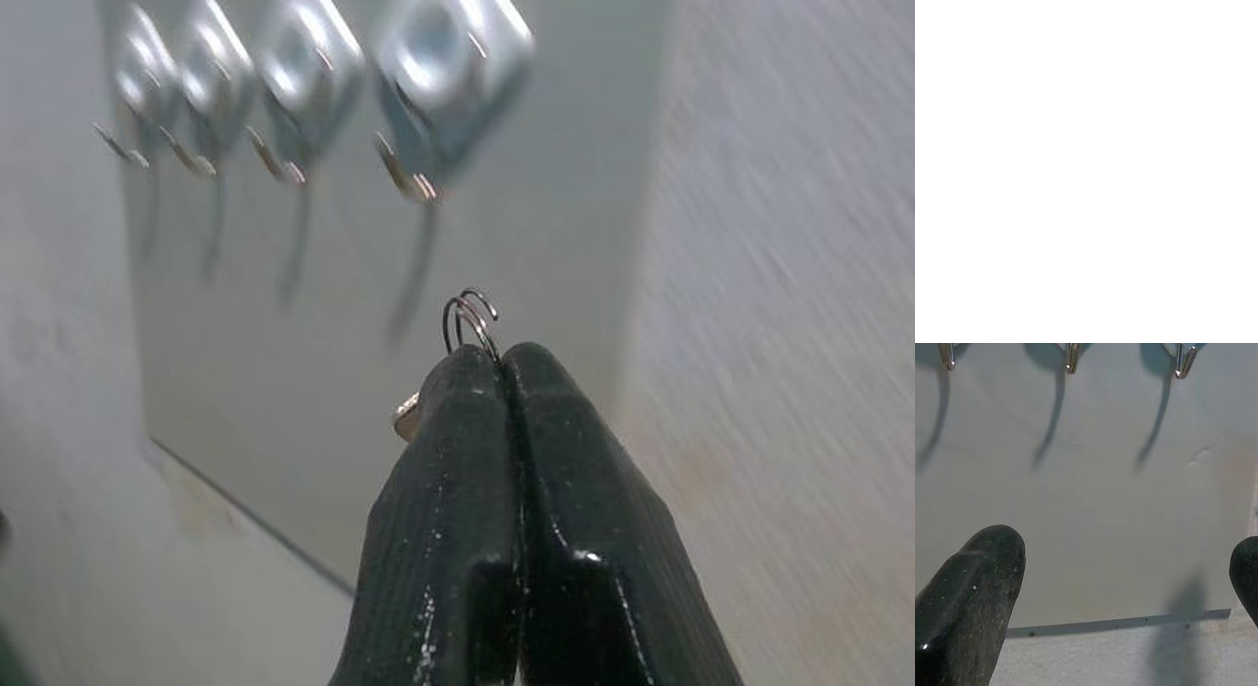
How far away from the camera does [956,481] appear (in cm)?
20.0

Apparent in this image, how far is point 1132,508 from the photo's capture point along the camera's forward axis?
0.709 feet

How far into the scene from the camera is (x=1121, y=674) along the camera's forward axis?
0.261m

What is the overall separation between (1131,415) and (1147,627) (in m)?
0.152

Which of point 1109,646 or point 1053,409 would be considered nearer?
point 1053,409

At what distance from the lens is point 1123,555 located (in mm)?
226

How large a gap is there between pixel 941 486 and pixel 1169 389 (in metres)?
0.144

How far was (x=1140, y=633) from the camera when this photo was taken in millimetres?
252

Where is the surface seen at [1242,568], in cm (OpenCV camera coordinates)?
(4.4, 1.5, 9.3)

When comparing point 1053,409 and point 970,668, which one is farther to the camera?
point 1053,409

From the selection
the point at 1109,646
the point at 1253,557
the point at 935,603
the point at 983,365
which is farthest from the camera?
the point at 1109,646

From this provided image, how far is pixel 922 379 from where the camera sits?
0.183 meters

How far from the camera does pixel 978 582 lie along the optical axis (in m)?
0.070

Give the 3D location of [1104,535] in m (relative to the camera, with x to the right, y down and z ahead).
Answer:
(0.012, 0.013, 0.220)

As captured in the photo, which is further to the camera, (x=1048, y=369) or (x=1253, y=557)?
(x=1048, y=369)

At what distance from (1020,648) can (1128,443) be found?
161 millimetres

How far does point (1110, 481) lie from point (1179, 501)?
0.047 metres

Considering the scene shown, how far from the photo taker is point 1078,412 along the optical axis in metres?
0.196

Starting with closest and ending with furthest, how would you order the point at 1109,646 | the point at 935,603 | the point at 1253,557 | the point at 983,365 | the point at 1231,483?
the point at 935,603 < the point at 1253,557 < the point at 983,365 < the point at 1231,483 < the point at 1109,646

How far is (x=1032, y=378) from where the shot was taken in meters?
0.188

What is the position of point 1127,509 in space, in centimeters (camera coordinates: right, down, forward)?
(2.6, -0.3, 21.6)

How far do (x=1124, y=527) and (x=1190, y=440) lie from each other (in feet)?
0.226
